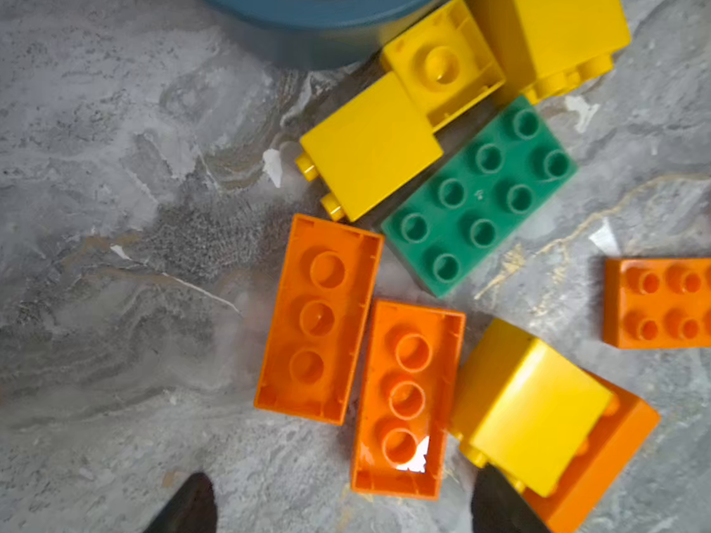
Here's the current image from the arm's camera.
In which lateral direction, left or right, does the square yellow brick at column 530, row 405 sit relative to the gripper?

Right.

Robot, how far are your fingertips from the twin orange brick at column 317, row 319?

0.063 meters.

From the tips of the fingers, how far is it to the upturned orange oblong brick at column 407, row 397?

0.068 meters.

Depth to the square yellow brick at column 530, row 405, please.

0.137 meters.

